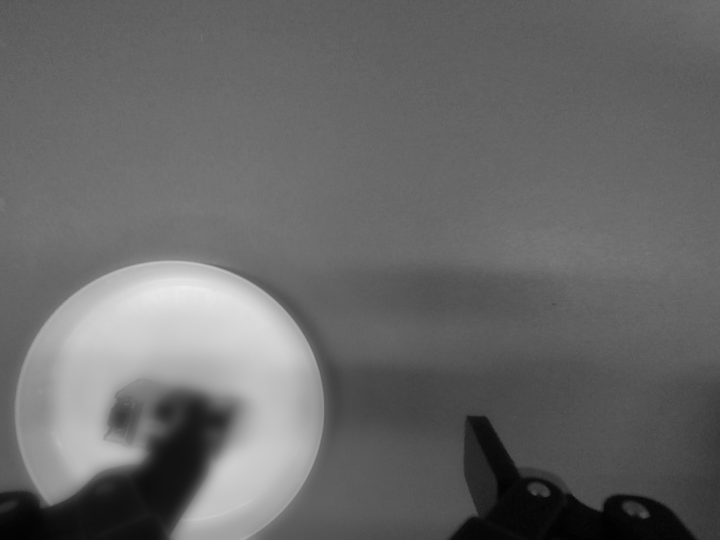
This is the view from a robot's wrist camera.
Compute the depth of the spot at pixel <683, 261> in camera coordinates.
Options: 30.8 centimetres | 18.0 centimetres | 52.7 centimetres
30.8 centimetres

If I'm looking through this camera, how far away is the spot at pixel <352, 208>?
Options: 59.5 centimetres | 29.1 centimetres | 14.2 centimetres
29.1 centimetres

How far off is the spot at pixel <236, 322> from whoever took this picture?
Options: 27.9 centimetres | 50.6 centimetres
27.9 centimetres

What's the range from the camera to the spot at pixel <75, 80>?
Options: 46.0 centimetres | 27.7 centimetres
27.7 centimetres

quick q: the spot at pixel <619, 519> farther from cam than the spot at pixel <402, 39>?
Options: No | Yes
No

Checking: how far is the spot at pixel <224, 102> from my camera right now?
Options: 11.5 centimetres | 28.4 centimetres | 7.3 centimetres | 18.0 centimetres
28.4 centimetres

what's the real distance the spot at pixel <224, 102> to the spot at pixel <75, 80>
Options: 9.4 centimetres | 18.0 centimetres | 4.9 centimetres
9.4 centimetres

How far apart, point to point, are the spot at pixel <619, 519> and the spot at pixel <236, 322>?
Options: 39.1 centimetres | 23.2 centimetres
23.2 centimetres

